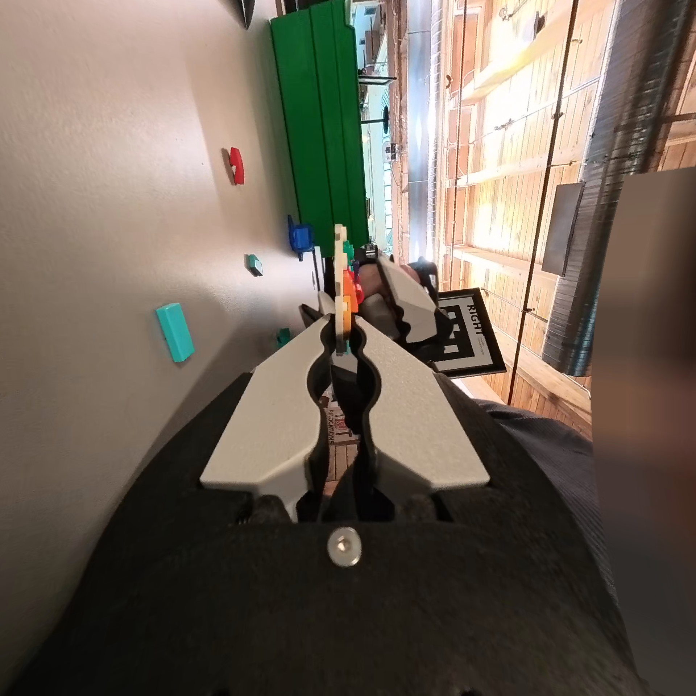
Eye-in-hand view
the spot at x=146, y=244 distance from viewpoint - 3 inches
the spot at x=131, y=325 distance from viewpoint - 3 inches
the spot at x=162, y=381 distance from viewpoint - 3 inches
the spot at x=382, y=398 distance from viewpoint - 3 inches
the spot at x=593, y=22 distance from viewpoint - 108 inches
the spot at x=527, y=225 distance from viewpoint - 160 inches
